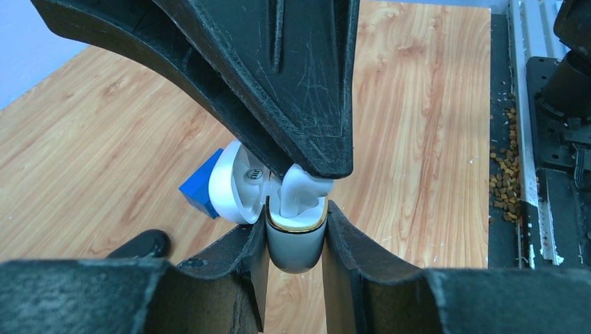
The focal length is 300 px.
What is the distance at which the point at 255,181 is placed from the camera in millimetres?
117

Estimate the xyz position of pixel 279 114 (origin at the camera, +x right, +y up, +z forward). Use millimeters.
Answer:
(-6, 15, 81)

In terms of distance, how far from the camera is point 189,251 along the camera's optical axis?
0.987 ft

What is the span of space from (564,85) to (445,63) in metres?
0.151

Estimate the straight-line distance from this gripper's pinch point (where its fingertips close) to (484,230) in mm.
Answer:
226

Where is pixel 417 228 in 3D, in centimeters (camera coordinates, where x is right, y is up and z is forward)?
(11.4, -5.7, 29.3)

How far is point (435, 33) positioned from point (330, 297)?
52.0 cm

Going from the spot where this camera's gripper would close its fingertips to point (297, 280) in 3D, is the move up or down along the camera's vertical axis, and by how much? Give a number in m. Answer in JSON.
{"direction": "down", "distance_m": 0.084}

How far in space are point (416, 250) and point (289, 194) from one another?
0.223 metres

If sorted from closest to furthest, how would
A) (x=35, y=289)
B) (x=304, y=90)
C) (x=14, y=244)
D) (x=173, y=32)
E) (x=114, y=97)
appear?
(x=35, y=289)
(x=304, y=90)
(x=173, y=32)
(x=14, y=244)
(x=114, y=97)

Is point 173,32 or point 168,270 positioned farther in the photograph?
point 173,32

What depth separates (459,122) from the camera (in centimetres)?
37.1

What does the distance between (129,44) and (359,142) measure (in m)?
0.291

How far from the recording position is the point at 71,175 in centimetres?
37.9

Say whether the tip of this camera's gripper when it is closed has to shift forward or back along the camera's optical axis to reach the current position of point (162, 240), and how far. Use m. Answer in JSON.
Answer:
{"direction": "forward", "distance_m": 0.142}

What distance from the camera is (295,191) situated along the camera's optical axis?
0.316ft

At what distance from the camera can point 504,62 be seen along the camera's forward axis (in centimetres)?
44.8

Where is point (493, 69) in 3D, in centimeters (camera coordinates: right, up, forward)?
(28.4, 14.7, 43.9)

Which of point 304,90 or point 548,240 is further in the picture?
point 548,240

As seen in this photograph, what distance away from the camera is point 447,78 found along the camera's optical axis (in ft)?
1.386

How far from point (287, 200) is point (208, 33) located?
0.176 feet

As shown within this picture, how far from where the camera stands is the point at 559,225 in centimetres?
28.2

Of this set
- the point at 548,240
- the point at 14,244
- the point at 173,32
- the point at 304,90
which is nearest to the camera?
the point at 304,90

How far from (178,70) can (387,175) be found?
0.270 metres

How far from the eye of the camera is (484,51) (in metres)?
0.451

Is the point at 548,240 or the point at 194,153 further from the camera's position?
the point at 194,153

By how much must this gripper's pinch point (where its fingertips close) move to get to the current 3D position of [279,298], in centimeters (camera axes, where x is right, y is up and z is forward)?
(-1.8, -9.6, 11.6)
